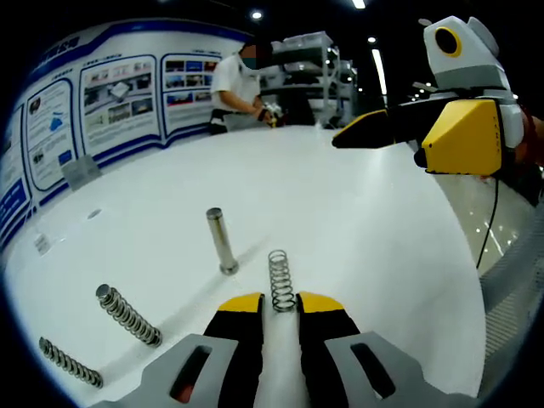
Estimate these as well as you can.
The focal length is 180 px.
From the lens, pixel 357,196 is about 10 in away.
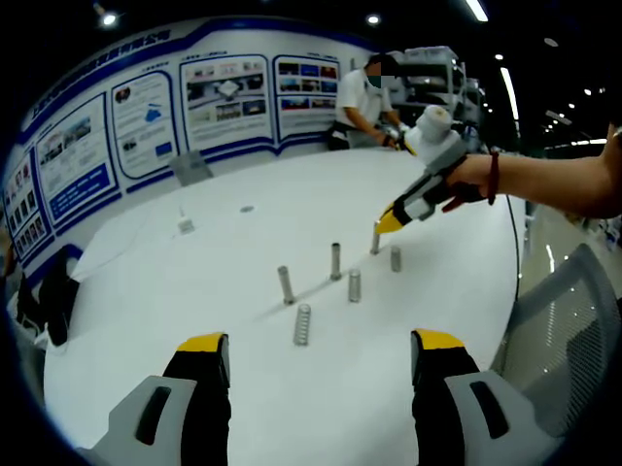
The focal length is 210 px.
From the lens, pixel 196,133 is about 64 in away.
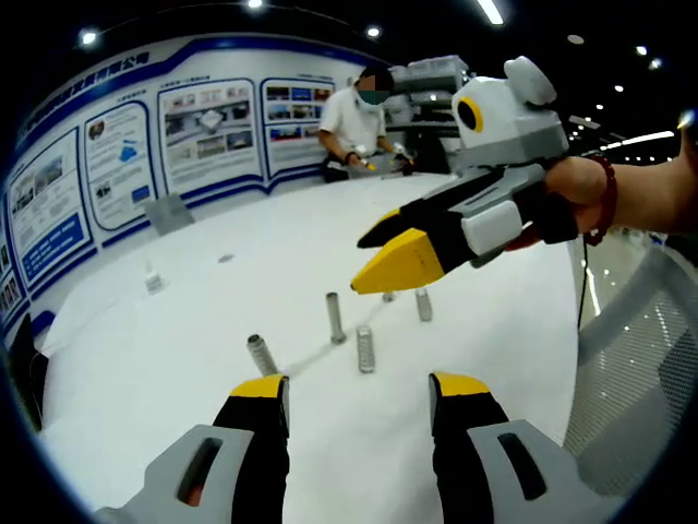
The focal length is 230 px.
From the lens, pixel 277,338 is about 9 in away.
